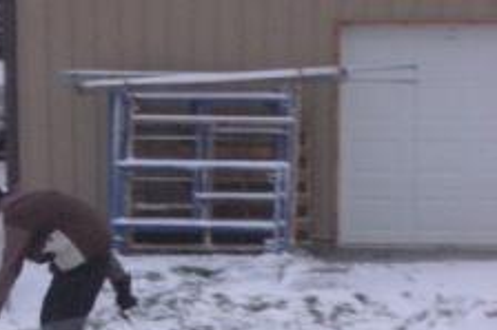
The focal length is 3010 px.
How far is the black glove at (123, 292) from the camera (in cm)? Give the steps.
Edge pixels: (119, 278), (129, 311)
Actual size ≈ 21.1 cm
Apparent size = √((129 - 119)² + (311 - 278)²) = 34 px
Distance = focal length · actual size / apparent size = 3010 · 21.1 / 34 = 1868.0 cm
